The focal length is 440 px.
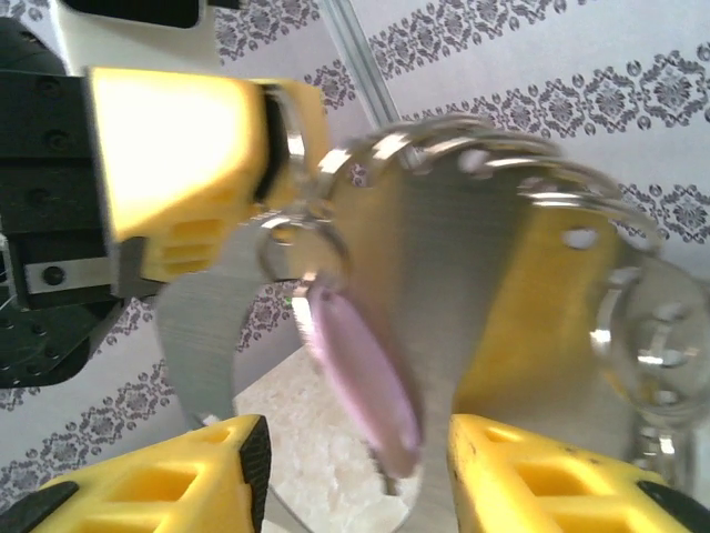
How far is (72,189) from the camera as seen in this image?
127mm

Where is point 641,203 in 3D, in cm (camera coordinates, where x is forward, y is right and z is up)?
(49.1, 32.6, 7.7)

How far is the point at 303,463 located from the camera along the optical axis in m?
0.507

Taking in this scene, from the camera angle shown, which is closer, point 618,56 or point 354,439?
point 618,56

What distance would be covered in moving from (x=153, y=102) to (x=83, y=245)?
0.078m

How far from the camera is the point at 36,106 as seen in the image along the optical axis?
119 millimetres

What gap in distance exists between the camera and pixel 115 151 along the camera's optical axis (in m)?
0.082

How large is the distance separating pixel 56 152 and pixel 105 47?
0.130 feet

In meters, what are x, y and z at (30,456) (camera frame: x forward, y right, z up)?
(0.627, -0.472, -0.269)

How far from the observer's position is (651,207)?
0.484m

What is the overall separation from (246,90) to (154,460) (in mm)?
64

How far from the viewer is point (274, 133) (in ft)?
0.252

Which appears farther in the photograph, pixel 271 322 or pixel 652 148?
pixel 271 322

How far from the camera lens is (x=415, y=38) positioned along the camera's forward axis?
62.8 centimetres

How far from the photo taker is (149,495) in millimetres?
72

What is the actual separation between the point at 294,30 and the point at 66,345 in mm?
642

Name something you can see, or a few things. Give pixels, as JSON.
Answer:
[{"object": "key", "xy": [361, 378]}]

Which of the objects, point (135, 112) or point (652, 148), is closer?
point (135, 112)
